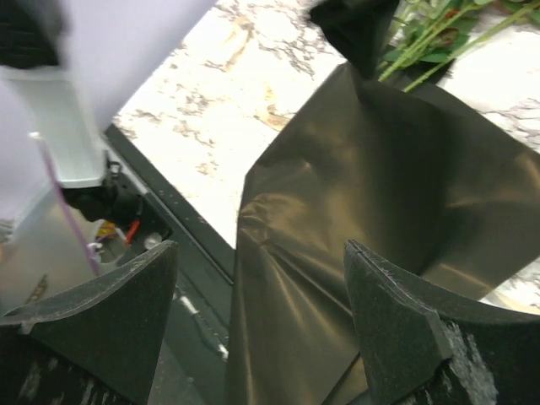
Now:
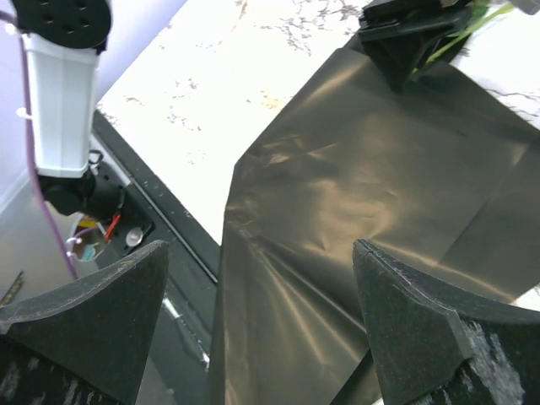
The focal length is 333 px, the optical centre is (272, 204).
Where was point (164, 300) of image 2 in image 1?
[182, 298]
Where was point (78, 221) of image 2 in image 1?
[99, 227]
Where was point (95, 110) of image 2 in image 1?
[111, 124]
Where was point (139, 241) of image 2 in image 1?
[158, 246]
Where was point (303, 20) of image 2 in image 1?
[305, 44]
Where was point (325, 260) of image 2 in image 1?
[329, 259]
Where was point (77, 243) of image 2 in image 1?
[97, 248]
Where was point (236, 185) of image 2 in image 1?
[247, 193]
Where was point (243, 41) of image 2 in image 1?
[250, 62]
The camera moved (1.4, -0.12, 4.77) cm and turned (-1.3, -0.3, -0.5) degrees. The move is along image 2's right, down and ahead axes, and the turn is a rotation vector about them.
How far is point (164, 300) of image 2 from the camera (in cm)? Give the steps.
Match in image 1: (182, 298)
Lens distortion: small
Corrected for the turn = (182, 298) rotated by (1.3, 0.3, 0.5) degrees = (184, 289)
Parallax in x = 184 − 164 = 20 px
Pixels from centre = 184 − 272 = -88 px
Depth = (focal length × move right − pixels from centre × move ahead) ÷ parallax = (333 × 1.4 − (-88) × 4.77) ÷ 20 = (466.2 − (-419.76)) ÷ 20 = 885.96 ÷ 20 = 44.3 cm
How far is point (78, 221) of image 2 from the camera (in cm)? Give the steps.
Match in image 1: (99, 227)
Lens distortion: small
Corrected for the turn = (99, 227) rotated by (1.3, 0.3, 0.5) degrees = (101, 218)
Parallax in x = 101 − 78 = 23 px
Pixels from centre = 101 − 272 = -171 px
Depth = (focal length × move right − pixels from centre × move ahead) ÷ parallax = (333 × 1.4 − (-171) × 4.77) ÷ 23 = (466.2 − (-815.67)) ÷ 23 = 1281.87 ÷ 23 = 55.7 cm
